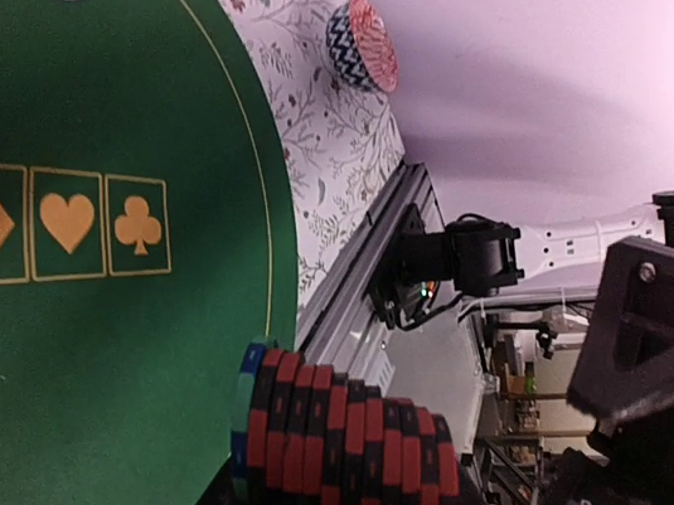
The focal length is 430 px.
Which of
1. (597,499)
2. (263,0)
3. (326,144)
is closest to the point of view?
(597,499)

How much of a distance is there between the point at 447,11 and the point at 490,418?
4694mm

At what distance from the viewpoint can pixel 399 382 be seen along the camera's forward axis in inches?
20.37

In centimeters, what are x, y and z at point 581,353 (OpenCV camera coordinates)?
(6.7, 2.7, 10.3)

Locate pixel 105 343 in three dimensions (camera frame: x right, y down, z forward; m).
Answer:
(-0.121, 0.047, 0.200)

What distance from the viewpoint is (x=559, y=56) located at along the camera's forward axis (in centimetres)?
50.1

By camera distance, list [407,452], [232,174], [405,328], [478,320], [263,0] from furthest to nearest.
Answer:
[478,320] > [405,328] > [263,0] > [232,174] > [407,452]

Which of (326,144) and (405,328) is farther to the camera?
(405,328)

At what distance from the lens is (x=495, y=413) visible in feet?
15.05

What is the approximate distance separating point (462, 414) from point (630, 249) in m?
0.72

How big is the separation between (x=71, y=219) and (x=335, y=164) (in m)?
0.29

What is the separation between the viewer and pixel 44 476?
154 mm

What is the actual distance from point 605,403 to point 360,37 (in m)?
0.46

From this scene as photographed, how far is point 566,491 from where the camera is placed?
0.14 m

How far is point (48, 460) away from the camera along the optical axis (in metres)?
0.16

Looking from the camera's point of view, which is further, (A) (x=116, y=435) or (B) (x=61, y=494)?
(A) (x=116, y=435)

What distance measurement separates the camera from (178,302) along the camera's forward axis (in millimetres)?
247

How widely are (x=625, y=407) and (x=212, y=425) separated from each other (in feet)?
0.79

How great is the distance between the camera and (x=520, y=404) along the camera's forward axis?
4.77m

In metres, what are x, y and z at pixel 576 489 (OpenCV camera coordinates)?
(0.105, 0.103, 0.148)

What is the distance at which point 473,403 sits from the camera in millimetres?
842

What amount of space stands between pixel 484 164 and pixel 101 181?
0.59 meters

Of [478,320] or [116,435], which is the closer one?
[116,435]
